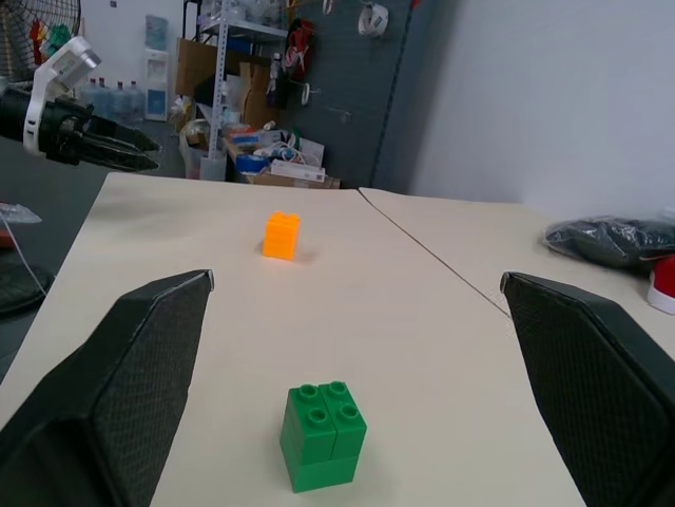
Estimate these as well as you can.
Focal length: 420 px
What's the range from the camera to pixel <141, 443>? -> From the viewpoint of this photo, pixel <141, 443> is 6.5 centimetres away.
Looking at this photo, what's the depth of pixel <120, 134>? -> Measured from the camera, pixel <120, 134> is 42.7 centimetres away.
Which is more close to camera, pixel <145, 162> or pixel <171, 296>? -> Comparing pixel <145, 162> with pixel <171, 296>, the nearer to the camera is pixel <171, 296>.
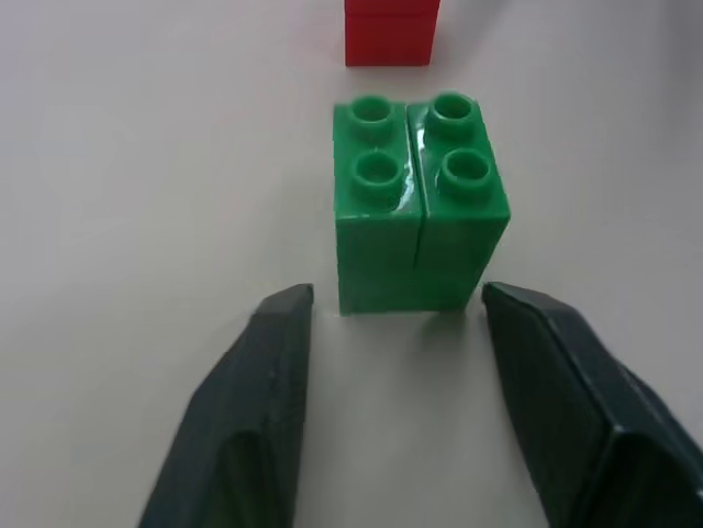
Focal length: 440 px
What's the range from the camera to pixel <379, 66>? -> From the viewpoint of this photo, pixel <379, 66> is 16.1 centimetres away.
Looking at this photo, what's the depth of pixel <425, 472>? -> Measured from the camera, pixel <425, 472> is 8.6 centimetres away.
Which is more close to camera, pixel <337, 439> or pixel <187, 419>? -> Comparing pixel <337, 439> with pixel <187, 419>, the nearer to the camera is pixel <187, 419>.
